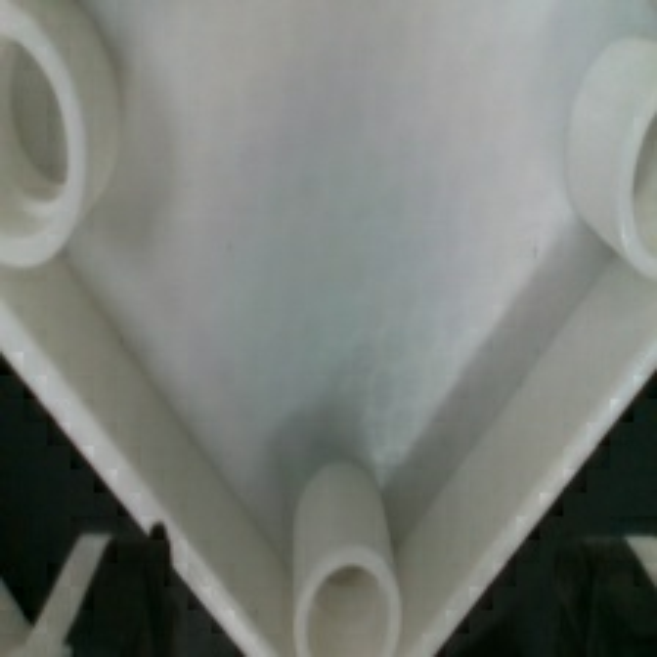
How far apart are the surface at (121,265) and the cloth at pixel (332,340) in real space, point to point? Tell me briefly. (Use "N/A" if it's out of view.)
N/A
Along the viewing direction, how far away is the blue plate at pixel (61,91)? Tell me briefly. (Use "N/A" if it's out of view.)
N/A
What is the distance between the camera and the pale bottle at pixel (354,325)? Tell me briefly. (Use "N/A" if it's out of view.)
N/A
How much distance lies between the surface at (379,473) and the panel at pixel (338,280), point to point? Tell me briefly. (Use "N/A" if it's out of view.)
Between the surface at (379,473) and the panel at pixel (338,280), the distance is 45 mm.
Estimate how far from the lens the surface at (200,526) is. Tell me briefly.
Along the camera's viewing axis, the surface at (200,526) is 133 mm out.
